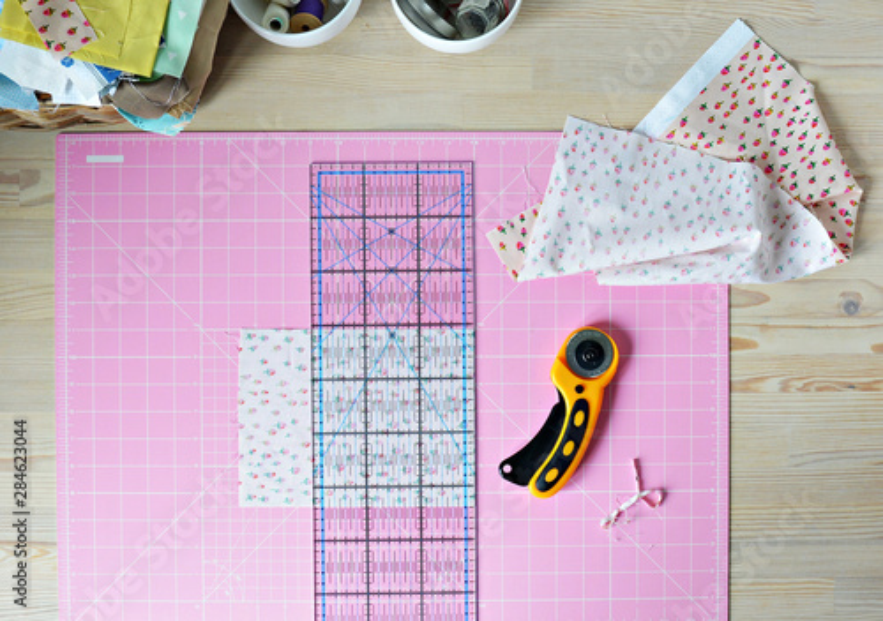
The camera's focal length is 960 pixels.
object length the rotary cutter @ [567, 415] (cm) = 16
